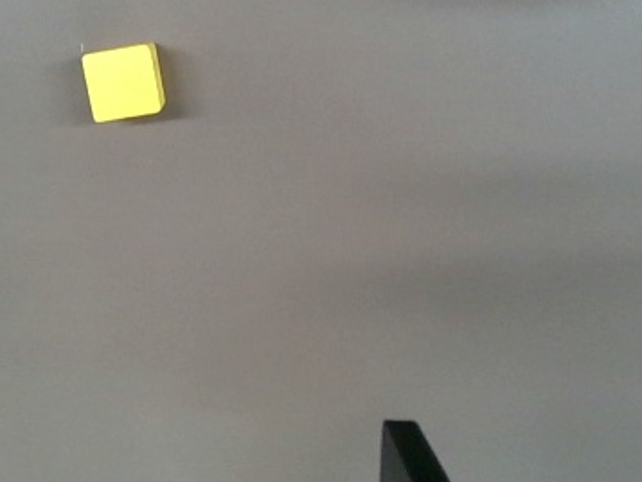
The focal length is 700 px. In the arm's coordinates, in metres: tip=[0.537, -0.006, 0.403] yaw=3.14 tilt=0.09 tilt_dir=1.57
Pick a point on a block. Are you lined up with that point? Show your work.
Block: at (124, 83)
Spot straight below the gripper: (210, 156)
Gap right in the image: about -0.058 m
Gap up in the image: about 0.062 m
Image right, in the arm's axes = (cos(yaw), sin(yaw)) = (cos(3.14), sin(3.14)) = (-1.000, 0.002)
Image up, in the arm's axes = (-sin(yaw), cos(yaw)) = (-0.002, -1.000)
Move = gap right * image right + gap up * image up = -0.058 * (-1.000, 0.002) + 0.062 * (-0.002, -1.000) = (0.058, -0.062) m
Goal = tip + move = (0.537, -0.006) + (0.058, -0.062) = (0.595, -0.068) m
Distance to move = sqrt(0.058^2 + (-0.062)^2) = 0.085 m
Lined up (within 0.02 m)? 0.085 >= 0.02, so no
